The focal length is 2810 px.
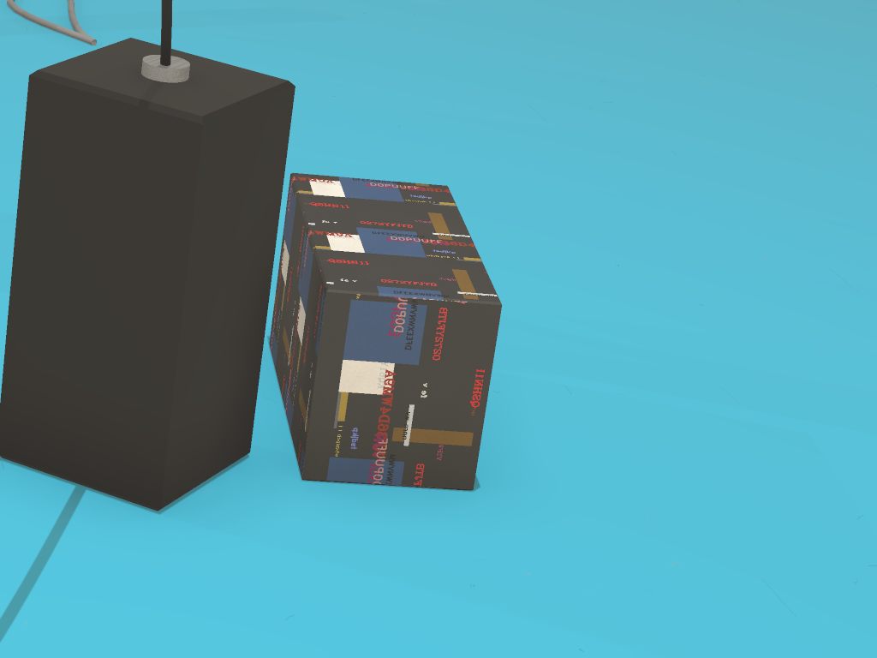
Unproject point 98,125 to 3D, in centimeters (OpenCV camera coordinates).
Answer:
(-11.7, -7.0, 96.9)

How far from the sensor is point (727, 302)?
129.4 cm

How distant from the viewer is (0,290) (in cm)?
118.4

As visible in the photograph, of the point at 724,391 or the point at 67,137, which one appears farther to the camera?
the point at 724,391

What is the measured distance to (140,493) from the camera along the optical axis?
1.004m

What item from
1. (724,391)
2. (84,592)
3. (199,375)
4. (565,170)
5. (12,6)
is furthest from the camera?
(12,6)

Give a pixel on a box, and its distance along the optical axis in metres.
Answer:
(382, 333), 1.029 metres

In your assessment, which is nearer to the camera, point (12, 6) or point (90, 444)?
point (90, 444)

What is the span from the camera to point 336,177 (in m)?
1.141

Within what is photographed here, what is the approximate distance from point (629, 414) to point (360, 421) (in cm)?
15.4

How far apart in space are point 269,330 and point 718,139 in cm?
43.3

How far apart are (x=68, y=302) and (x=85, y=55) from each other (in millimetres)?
88

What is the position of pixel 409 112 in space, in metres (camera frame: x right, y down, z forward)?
(-0.015, -0.116, 1.506)

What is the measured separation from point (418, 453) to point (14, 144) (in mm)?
397

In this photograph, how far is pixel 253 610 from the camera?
94.4 centimetres

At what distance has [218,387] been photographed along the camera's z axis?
3.342 ft

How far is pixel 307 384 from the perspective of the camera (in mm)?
1051

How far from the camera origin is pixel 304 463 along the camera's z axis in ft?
3.425
